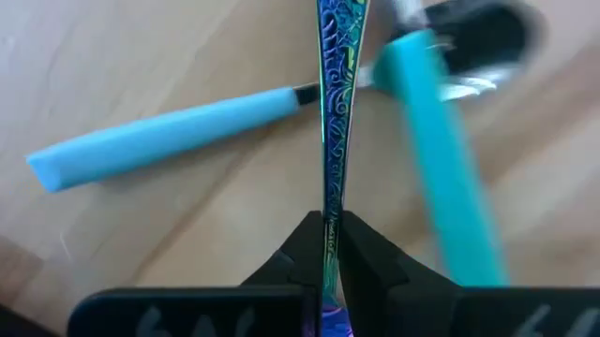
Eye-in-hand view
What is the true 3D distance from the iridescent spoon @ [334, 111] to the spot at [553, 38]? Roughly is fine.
They're about 8 cm apart.
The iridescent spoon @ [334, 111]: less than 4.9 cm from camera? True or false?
False
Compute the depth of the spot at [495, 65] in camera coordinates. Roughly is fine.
It's roughly 10 cm from the lens.
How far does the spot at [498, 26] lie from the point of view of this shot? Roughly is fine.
The spot at [498, 26] sits about 10 cm away.
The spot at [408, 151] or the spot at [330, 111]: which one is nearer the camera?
Looks like the spot at [330, 111].
